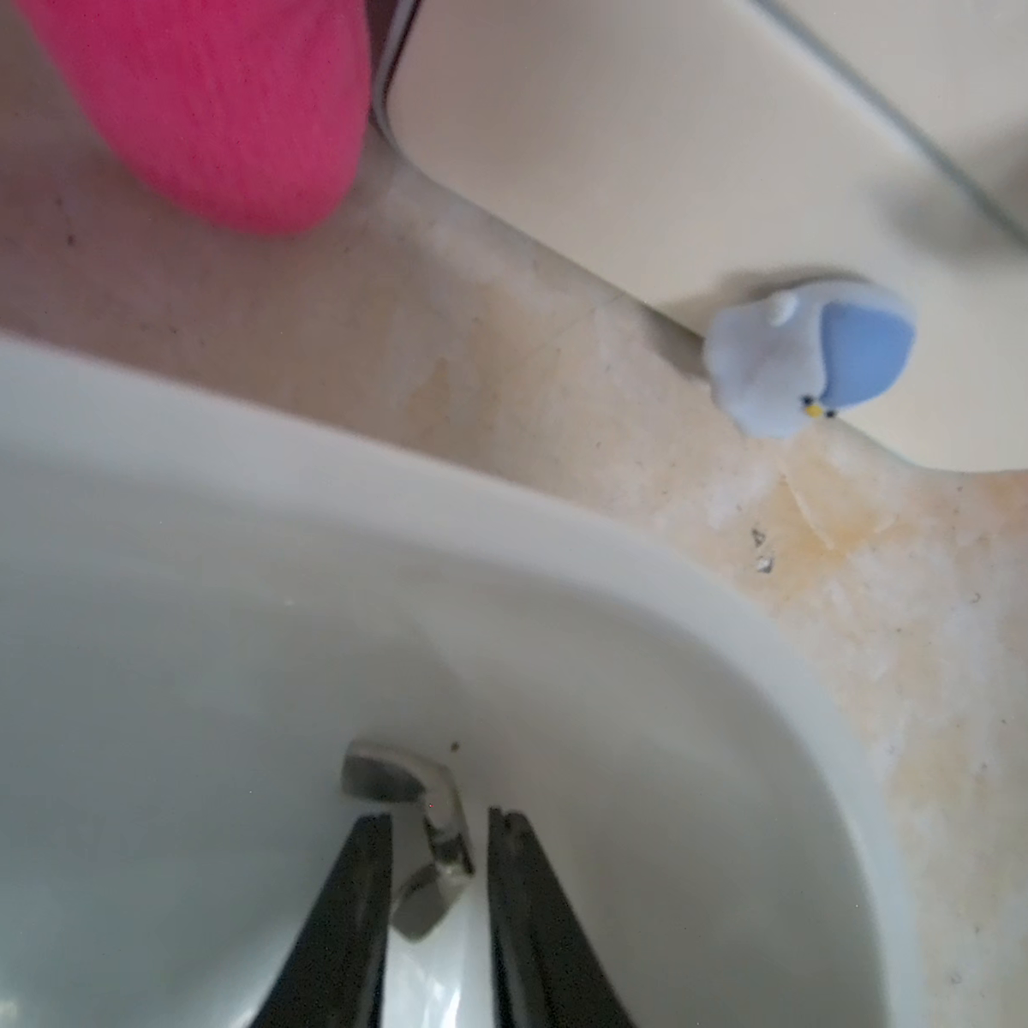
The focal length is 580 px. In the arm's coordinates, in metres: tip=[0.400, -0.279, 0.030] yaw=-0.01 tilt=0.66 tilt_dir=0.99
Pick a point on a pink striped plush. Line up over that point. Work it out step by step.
Pink striped plush: pixel (222, 91)
Where the gripper would land: (431, 812)
Gap right in the picture ~ -0.039 m
Gap up in the picture ~ 0.093 m
Picture right, in the arm's axes = (cos(yaw), sin(yaw)) = (cos(-0.01), sin(-0.01)) = (1.000, -0.010)
Picture up, in the arm's axes = (-sin(yaw), cos(yaw)) = (0.010, 1.000)
Move = gap right * picture right + gap up * picture up = -0.039 * (1.000, -0.010) + 0.093 * (0.010, 1.000) = (-0.038, 0.093) m
Target = tip + move = (0.400, -0.279) + (-0.038, 0.093) = (0.362, -0.186) m
Length of the move = sqrt((-0.038)**2 + 0.093**2) = 0.100 m
Lined up to begin with (within 0.02 m)? 0.100 >= 0.02, so no
